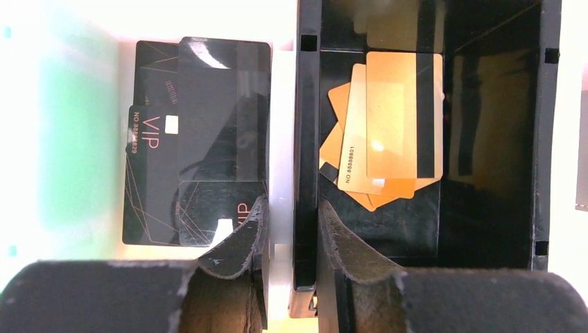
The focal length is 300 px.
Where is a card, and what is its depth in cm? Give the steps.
Position in the image: (223, 67)
Edges: (221, 181), (225, 40)
Apparent span = √((225 - 221)² + (181 - 40)²) = 141 px
Actual span ≈ 10.1 cm
Depth = focal length × actual span / apparent span = 300 × 10.1 / 141 = 21.5 cm
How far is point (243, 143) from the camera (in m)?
0.215
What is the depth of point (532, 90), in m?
0.152
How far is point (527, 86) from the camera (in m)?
0.154
